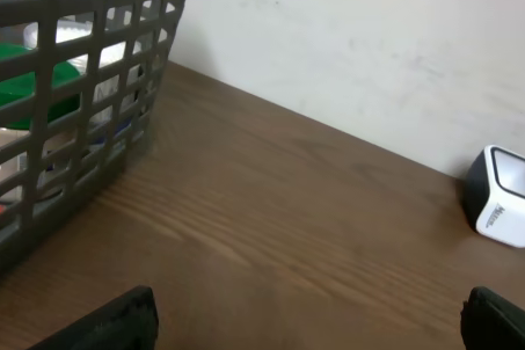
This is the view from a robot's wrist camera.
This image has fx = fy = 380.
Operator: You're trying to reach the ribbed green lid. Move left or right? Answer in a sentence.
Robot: The side of the gripper that the ribbed green lid is on is the left.
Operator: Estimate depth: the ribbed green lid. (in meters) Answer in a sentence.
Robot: The ribbed green lid is at a depth of 0.206 meters.
